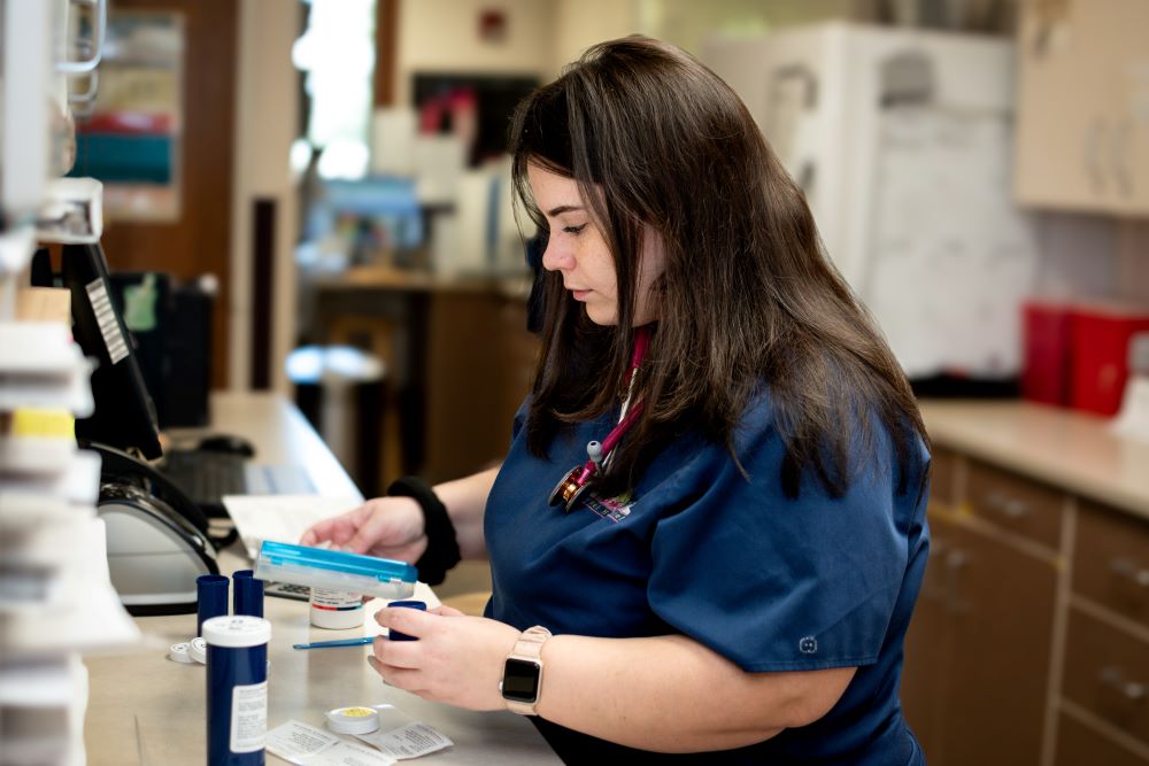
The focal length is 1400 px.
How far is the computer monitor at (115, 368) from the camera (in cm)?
169.5
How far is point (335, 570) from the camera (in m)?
1.461
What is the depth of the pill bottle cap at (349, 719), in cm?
129.8
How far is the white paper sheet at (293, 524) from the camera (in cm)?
199.6
